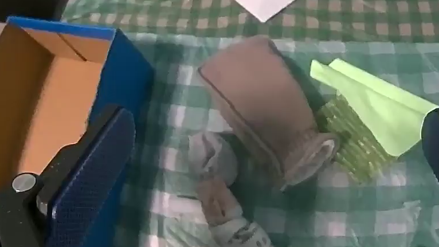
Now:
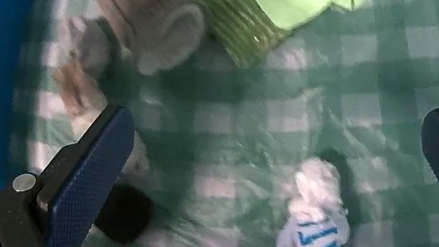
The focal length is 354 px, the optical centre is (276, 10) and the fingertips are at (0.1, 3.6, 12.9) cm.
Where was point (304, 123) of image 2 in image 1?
[403, 227]
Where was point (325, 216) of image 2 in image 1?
out of view
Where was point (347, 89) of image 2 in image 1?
[437, 202]
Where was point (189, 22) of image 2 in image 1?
[323, 152]
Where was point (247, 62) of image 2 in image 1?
[363, 181]
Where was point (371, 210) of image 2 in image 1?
out of view
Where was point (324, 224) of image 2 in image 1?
out of view
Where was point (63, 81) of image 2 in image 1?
[208, 196]
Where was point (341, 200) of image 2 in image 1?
out of view
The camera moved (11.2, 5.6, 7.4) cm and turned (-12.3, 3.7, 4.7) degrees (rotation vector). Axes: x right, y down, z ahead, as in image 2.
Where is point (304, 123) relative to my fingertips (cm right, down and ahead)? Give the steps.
Match in image 1: (403, 227)
Lens distortion: too large to triangulate
Depth ≈ 30.0 cm
Right of the camera ≈ 2.5 cm
Down from the camera ≈ 9.9 cm
Offset = (right, down, depth) − fingertips = (2.5, 9.9, 30.0) − (0.1, 3.6, 12.9) = (2.4, 6.3, 17.1) cm
Is that point where the fingertips would close? no
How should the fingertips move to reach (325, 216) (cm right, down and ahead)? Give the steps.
Match in image 1: out of view, so can't triangulate
Depth ≈ 23.1 cm
Right of the camera ≈ 3.7 cm
Down from the camera ≈ 15.4 cm
Offset = (right, down, depth) − fingertips = (3.7, 15.4, 23.1) − (0.1, 3.6, 12.9) = (3.6, 11.8, 10.2) cm
Is that point where the fingertips would close? no
